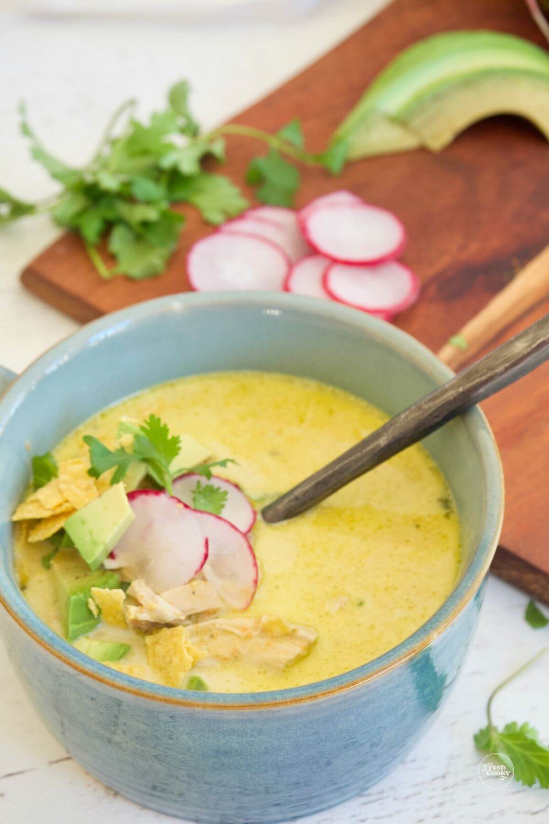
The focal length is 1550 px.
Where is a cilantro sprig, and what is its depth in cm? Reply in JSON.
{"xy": [146, 452], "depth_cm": 41.9}
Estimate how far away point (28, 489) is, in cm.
43.1
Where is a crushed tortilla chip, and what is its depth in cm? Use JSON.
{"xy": [171, 654], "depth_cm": 38.8}
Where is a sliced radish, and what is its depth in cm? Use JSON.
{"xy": [160, 541], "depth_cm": 40.8}
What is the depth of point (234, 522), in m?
0.425
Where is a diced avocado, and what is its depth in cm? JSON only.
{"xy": [100, 525], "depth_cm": 40.5}
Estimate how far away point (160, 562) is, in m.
0.406
